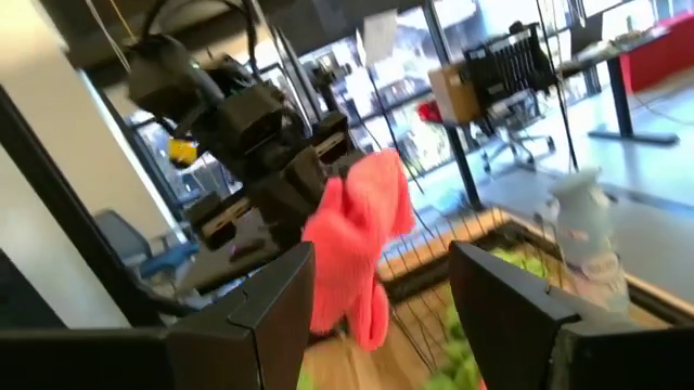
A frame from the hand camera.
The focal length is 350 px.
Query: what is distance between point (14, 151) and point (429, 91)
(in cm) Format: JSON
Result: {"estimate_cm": 357.9}
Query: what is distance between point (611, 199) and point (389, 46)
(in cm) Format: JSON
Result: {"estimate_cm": 220.0}
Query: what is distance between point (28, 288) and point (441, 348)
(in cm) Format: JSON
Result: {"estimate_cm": 269.0}
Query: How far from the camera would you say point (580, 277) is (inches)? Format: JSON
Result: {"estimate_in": 16.6}
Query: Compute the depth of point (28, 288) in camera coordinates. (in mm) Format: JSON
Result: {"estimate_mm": 2144}
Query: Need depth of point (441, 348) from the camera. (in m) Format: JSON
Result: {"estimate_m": 0.556}
